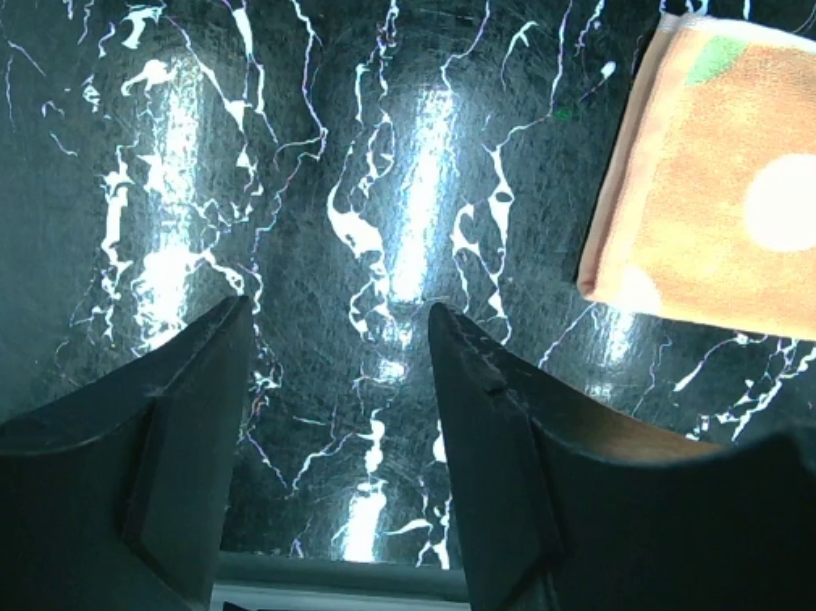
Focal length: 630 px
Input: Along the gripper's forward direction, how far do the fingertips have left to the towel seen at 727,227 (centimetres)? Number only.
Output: 9.6
